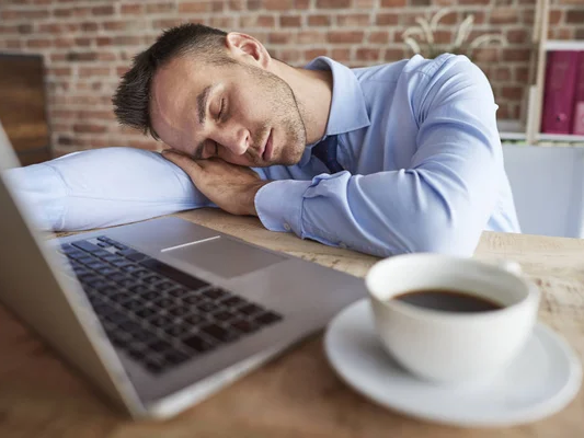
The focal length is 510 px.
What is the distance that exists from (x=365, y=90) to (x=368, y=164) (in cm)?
18

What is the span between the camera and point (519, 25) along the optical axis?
7.81 ft

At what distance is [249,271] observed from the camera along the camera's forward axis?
0.63 m

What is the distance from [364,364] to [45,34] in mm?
3460

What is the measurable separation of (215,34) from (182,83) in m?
0.23

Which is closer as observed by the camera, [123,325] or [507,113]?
[123,325]

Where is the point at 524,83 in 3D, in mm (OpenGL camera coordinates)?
(1105, 644, -2436)

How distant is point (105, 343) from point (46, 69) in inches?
131

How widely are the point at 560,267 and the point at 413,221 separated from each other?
0.21 meters

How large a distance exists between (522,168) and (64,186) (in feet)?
3.84

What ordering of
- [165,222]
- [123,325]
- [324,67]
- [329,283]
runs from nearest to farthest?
[123,325], [329,283], [165,222], [324,67]

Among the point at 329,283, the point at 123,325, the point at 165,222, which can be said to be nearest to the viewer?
the point at 123,325

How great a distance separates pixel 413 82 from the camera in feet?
3.74

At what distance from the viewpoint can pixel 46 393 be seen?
42cm

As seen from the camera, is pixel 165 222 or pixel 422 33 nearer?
pixel 165 222

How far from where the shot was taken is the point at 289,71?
4.23 feet

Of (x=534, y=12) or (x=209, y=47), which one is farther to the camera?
(x=534, y=12)

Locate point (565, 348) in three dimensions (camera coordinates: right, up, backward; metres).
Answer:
(0.23, -0.11, -0.42)

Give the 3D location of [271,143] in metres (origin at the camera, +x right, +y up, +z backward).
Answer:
(-0.05, 0.17, -1.13)

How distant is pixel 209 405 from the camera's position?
40cm

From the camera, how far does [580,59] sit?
215 centimetres

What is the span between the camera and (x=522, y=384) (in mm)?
386

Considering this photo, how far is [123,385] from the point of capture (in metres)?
0.36
